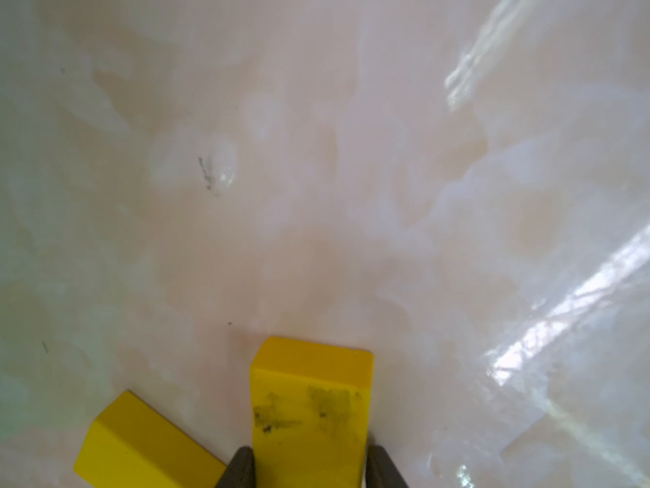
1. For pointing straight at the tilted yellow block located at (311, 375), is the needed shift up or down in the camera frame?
It's up.
